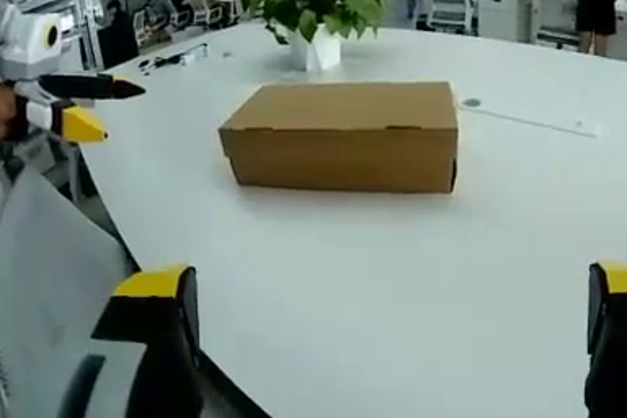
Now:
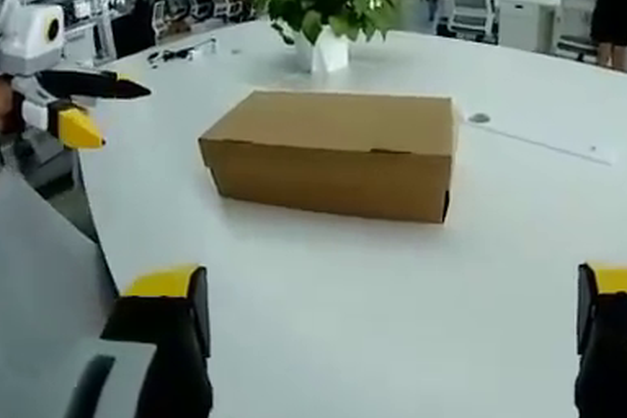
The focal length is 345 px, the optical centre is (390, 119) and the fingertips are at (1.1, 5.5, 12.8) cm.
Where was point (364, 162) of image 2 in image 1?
[377, 141]
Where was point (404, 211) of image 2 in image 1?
[413, 184]
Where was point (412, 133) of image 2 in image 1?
[417, 112]
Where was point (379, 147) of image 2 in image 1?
[393, 124]
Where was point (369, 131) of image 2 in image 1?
[379, 113]
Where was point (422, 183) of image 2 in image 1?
[430, 157]
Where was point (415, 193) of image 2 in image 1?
[424, 166]
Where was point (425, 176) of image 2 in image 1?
[432, 150]
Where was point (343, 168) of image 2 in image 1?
[358, 148]
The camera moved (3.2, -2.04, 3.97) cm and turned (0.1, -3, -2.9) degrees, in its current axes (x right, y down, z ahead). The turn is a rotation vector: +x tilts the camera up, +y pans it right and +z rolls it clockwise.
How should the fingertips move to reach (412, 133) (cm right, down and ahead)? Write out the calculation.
In image 1: (417, 112)
Lens distortion: small
Without the rotation = (417, 112) rotated by (-0.1, 3, 2.9) degrees = (436, 114)
Disparity in x = 436 - 412 = 24 px
Pixels from centre = 436 - 390 = 46 px
Depth = (focal length × move right - pixels from centre × move ahead) / disparity = (345 × 3.2 - 46 × 3.97) / 24 = (1104 - 182.62) / 24 = 921.38 / 24 = 38.4 cm
Right of the camera = (x - centre x) × depth / focal length = (412 - 390) × 38.4 / 345 = 2.4 cm
Down from the camera = (y - centre y) × depth / focal length = (133 - 119) × 38.4 / 345 = 1.6 cm
Offset = (right, down, depth) - fingertips = (2.4, 1.6, 38.4) - (1.1, 5.5, 12.8) = (1.3, -3.9, 25.6) cm
Between the fingers? no
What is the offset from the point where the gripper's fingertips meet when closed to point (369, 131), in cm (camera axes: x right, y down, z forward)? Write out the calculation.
In image 1: (379, 113)
Lens distortion: small
Without the rotation = (379, 113) rotated by (-0.1, 3, 2.9) degrees = (397, 114)
Disparity in x = 397 - 369 = 28 px
Pixels from centre = 397 - 390 = 7 px
Depth = (focal length × move right - pixels from centre × move ahead) / disparity = (345 × 3.2 - 7 × 3.97) / 28 = (1104 - 27.79) / 28 = 1076.21 / 28 = 38.4 cm
Right of the camera = (x - centre x) × depth / focal length = (369 - 390) × 38.4 / 345 = -2.3 cm
Down from the camera = (y - centre y) × depth / focal length = (131 - 119) × 38.4 / 345 = 1.3 cm
Offset = (right, down, depth) - fingertips = (-2.3, 1.3, 38.4) - (1.1, 5.5, 12.8) = (-3.4, -4.2, 25.6) cm
Between the fingers? no
